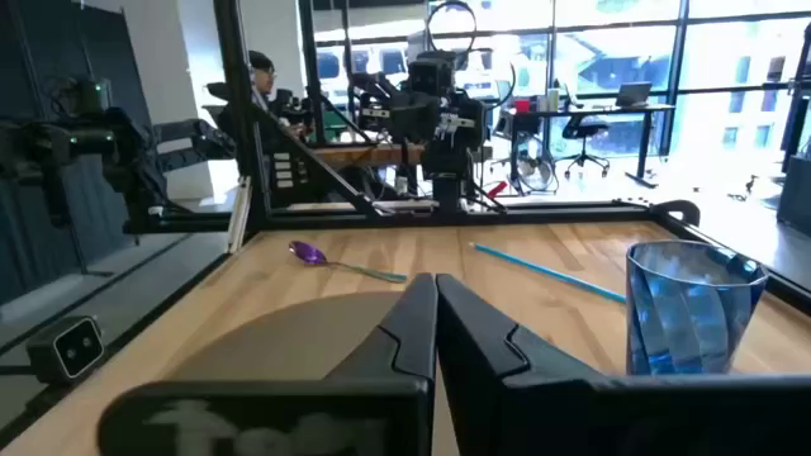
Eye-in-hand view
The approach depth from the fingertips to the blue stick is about 0.332 m.
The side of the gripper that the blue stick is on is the right.
